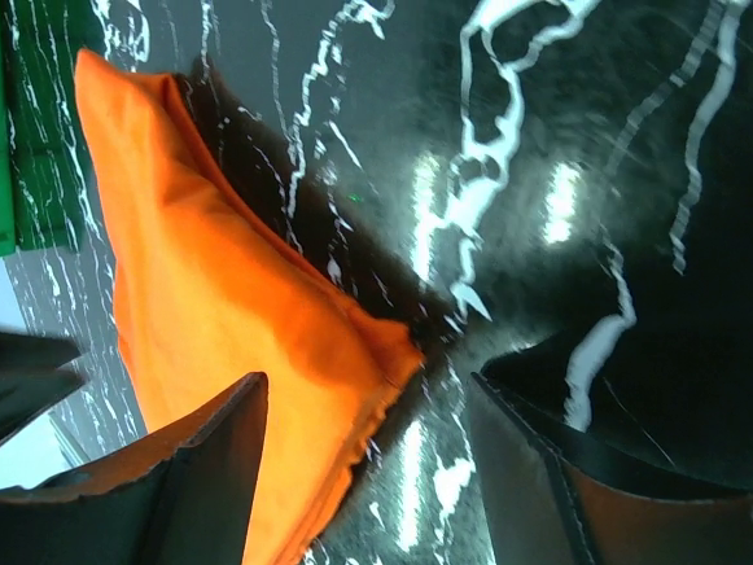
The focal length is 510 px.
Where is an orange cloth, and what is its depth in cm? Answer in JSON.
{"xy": [218, 303], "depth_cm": 17.4}
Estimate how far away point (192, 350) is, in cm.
20.6
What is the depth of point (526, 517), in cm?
9.5
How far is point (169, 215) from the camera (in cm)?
18.3
